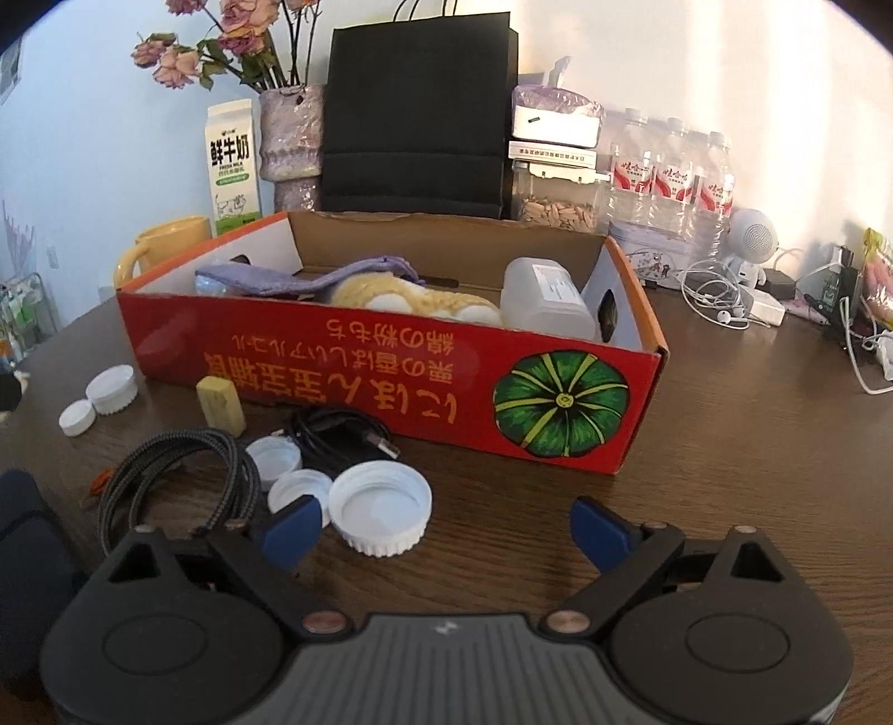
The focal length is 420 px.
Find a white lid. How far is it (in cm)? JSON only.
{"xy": [379, 502], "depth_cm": 16.0}
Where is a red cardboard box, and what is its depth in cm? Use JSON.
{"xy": [531, 396], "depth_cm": 17.8}
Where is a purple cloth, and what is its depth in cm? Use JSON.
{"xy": [252, 280], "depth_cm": 23.0}
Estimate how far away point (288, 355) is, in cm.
19.9
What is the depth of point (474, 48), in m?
0.36
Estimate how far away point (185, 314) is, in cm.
20.1
